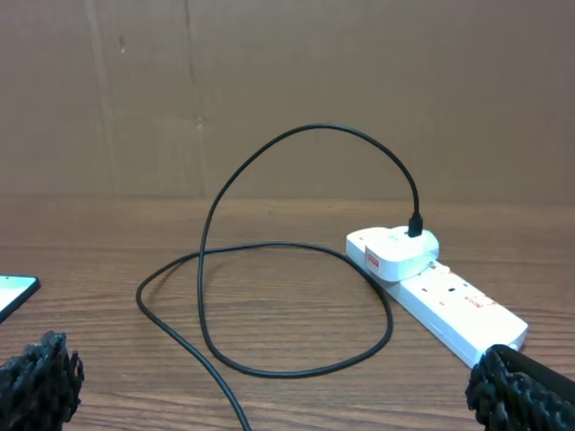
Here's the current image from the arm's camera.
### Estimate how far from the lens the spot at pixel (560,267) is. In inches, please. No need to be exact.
18

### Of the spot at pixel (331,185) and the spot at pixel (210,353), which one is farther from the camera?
spot at pixel (331,185)

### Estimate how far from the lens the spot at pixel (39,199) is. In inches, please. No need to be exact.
26

